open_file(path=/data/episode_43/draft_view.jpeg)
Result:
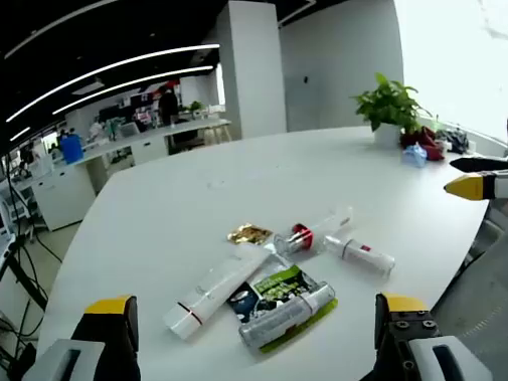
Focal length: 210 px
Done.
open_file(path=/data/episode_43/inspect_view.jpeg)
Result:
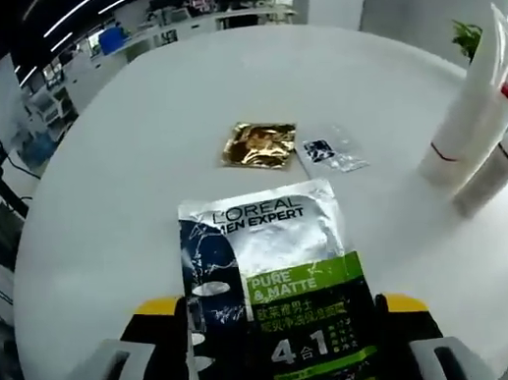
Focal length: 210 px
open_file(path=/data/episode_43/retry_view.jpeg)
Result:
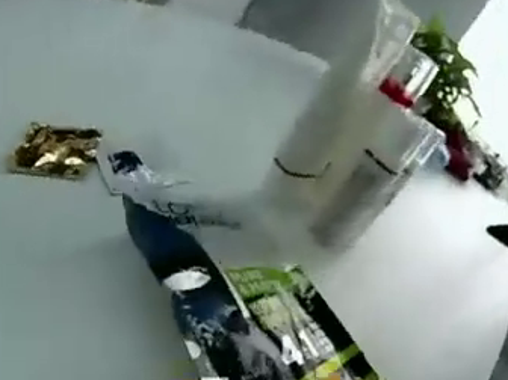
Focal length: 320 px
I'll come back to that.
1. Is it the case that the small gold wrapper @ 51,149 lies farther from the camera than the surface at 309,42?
nope
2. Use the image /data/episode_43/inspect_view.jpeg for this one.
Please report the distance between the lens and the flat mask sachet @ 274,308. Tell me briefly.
The camera is 11.0 centimeters from the flat mask sachet @ 274,308.
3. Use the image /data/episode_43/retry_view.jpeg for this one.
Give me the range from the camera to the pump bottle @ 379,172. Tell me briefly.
20.7 centimeters from the camera.
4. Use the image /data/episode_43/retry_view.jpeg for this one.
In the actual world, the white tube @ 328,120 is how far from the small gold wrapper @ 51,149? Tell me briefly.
The distance is about 20.0 centimeters.
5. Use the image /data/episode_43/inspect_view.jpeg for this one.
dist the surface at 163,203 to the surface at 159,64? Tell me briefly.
Straight line: 51.0 centimeters.
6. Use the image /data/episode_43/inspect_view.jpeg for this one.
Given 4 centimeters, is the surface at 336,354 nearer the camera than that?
nope
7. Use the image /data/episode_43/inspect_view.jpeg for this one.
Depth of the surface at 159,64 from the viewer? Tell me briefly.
Maybe 46.4 centimeters.
